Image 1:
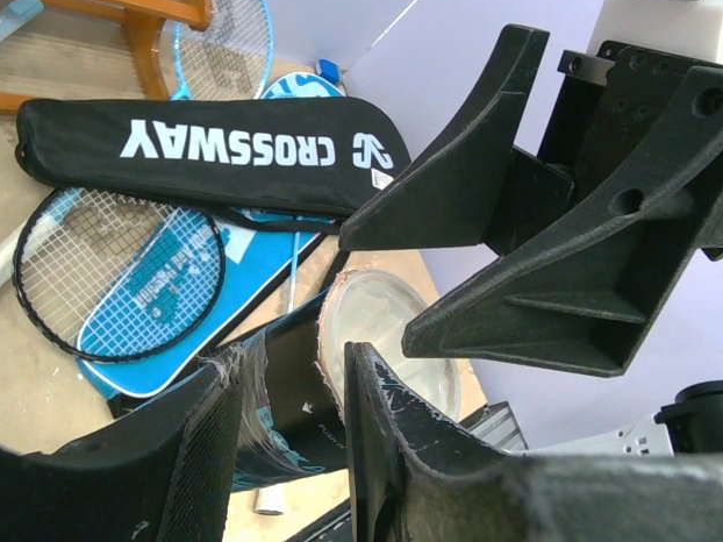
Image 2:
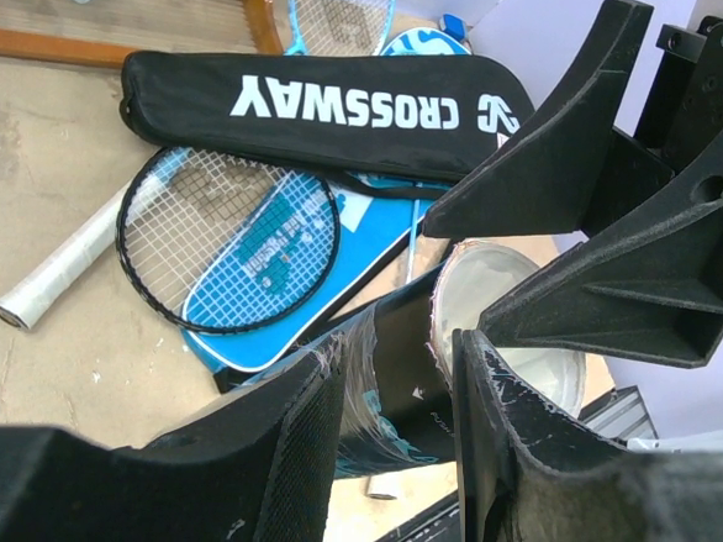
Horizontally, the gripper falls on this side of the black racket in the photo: right
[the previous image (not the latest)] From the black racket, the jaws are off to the right as seen in the photo.
